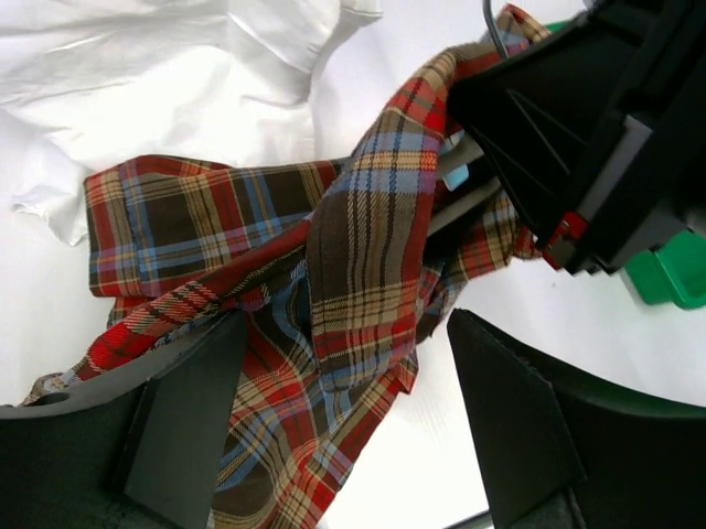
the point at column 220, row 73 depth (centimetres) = 40.9
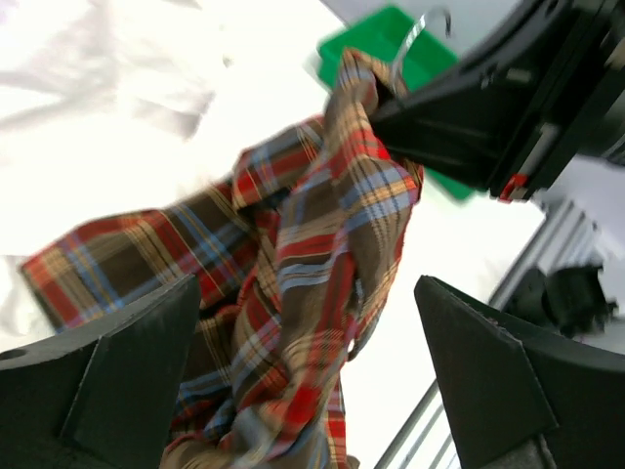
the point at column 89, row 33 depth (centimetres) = 30.1
